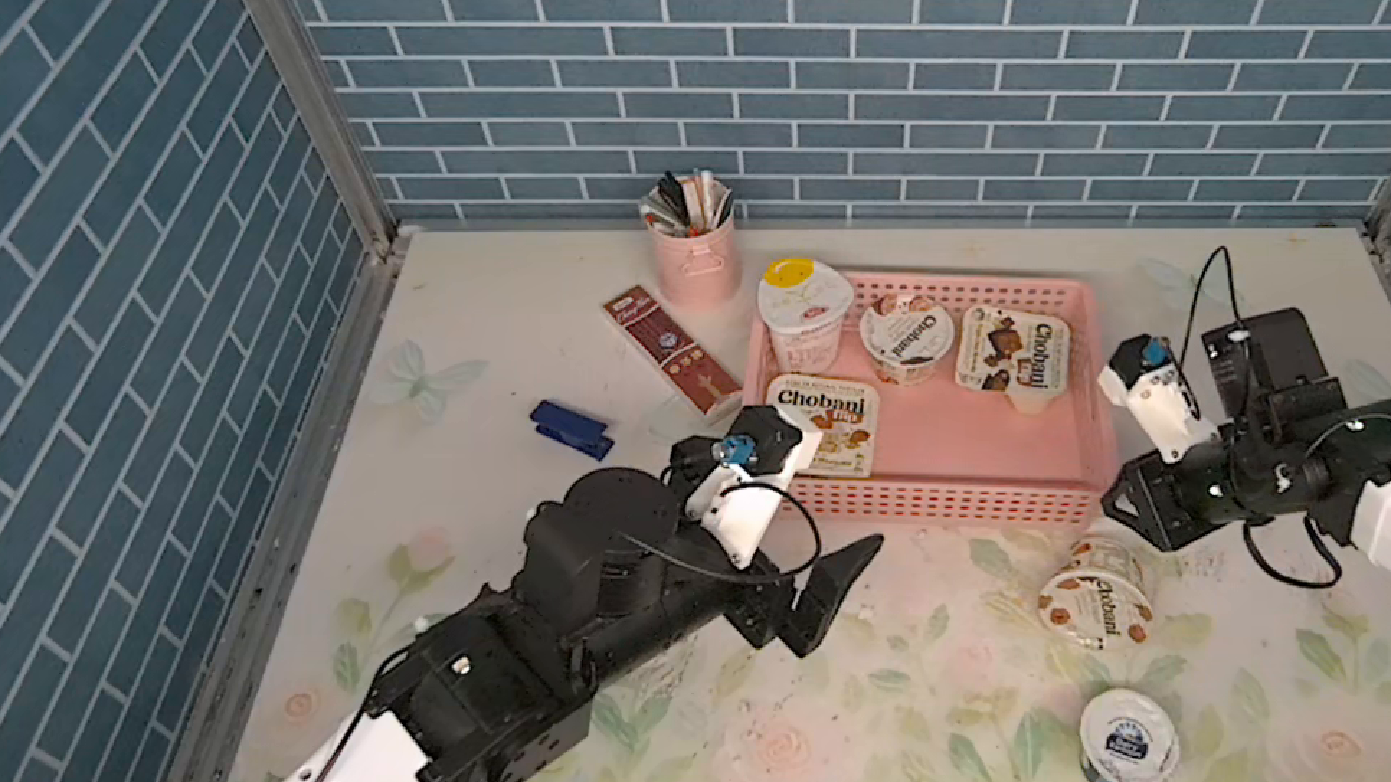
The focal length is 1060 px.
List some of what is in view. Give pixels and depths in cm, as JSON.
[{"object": "small blue white yogurt cup", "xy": [1129, 740], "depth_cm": 81.0}, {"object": "white yellow yogurt cup", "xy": [807, 303], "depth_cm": 102.6}, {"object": "round Chobani yogurt dark", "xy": [903, 337], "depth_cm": 105.9}, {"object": "red pencil box", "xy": [683, 359], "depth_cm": 109.3}, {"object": "pens in cup", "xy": [674, 205], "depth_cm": 111.4}, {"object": "blue small eraser", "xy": [578, 429], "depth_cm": 103.3}]
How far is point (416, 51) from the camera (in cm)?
108.9
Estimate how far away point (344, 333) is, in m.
1.192
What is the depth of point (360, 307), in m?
1.218
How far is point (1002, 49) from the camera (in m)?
1.083
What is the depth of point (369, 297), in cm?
122.3
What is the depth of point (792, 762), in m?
0.853
